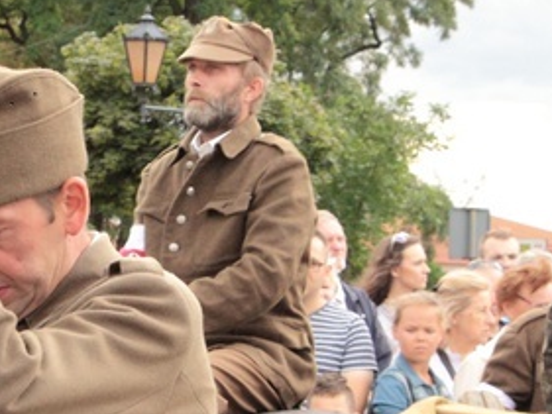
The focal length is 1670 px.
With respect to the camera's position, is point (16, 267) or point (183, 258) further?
point (183, 258)

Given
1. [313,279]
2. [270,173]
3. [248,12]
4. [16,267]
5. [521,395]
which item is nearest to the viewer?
[16,267]

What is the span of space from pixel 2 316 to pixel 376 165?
29.3 meters

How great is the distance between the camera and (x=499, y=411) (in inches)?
196

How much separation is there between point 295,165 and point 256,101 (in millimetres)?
249

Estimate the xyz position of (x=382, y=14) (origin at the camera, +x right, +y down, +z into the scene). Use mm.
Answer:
(2193, -4011, 35245)

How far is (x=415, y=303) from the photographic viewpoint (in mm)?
6959

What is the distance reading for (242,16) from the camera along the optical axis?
29867 millimetres

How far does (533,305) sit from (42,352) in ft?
17.8

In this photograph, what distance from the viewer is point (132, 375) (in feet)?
6.36

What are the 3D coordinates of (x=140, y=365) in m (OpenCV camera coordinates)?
(-0.16, 0.19, 1.95)

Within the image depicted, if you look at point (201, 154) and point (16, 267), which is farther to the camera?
point (201, 154)

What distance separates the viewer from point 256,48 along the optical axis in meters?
4.79

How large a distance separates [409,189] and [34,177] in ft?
105

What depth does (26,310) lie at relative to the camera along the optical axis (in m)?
2.10

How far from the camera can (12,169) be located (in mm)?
1998

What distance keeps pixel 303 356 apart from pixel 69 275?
2.61 meters

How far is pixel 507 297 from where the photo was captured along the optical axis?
7.20 m

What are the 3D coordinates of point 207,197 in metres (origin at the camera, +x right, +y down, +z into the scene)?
(-0.19, -0.03, 4.72)

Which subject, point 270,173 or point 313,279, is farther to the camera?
point 313,279

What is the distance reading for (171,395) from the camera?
1995 mm

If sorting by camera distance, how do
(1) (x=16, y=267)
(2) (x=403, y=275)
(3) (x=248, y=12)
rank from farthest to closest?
(3) (x=248, y=12) > (2) (x=403, y=275) > (1) (x=16, y=267)

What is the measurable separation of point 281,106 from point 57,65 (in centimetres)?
1378
